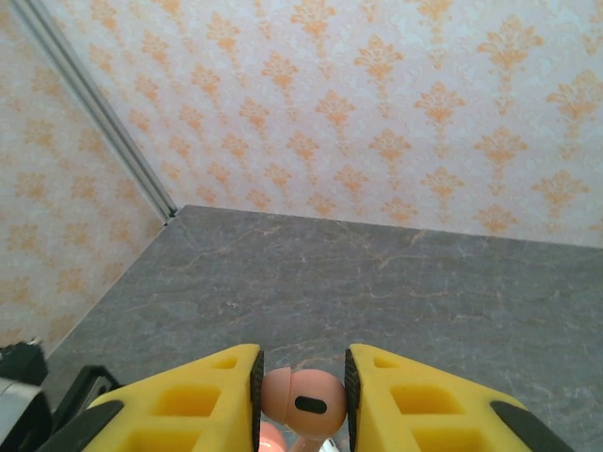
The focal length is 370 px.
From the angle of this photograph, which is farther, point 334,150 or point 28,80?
point 28,80

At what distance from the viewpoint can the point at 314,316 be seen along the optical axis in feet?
1.787

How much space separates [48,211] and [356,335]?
609 mm

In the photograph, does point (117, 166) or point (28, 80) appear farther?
point (117, 166)

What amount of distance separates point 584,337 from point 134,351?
2.057 feet

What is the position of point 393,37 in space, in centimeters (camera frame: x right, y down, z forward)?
(10.2, -21.5, 42.4)

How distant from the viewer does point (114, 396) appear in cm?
6.5

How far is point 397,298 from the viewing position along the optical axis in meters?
0.529

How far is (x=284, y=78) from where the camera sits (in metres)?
0.525

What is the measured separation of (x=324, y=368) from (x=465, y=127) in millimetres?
359

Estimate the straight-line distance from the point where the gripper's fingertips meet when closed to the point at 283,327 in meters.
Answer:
0.471

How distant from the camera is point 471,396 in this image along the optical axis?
0.064 m

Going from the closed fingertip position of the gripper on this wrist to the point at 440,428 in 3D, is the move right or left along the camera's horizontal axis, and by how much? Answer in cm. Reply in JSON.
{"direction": "right", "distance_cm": 2.1}

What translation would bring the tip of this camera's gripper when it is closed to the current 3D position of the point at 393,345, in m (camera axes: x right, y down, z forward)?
(0.114, 0.124, 0.385)

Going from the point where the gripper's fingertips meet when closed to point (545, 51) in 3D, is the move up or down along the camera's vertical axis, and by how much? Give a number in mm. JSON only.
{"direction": "up", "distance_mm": 210}

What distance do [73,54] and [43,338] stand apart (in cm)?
53.7

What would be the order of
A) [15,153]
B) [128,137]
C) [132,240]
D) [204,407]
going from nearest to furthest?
[204,407]
[15,153]
[128,137]
[132,240]

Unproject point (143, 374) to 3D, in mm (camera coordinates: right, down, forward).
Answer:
(-246, 230, 555)

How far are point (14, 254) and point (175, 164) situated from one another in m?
0.330

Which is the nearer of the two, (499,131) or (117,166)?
(499,131)

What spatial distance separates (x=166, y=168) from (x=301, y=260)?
39.3 centimetres

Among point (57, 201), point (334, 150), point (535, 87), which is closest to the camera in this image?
point (535, 87)

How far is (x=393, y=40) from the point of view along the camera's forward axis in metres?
0.427

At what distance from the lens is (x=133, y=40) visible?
0.593m

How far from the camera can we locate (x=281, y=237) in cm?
69.4

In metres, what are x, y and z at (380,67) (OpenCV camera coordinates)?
(0.093, -0.193, 0.455)

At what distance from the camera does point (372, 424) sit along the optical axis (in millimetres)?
63
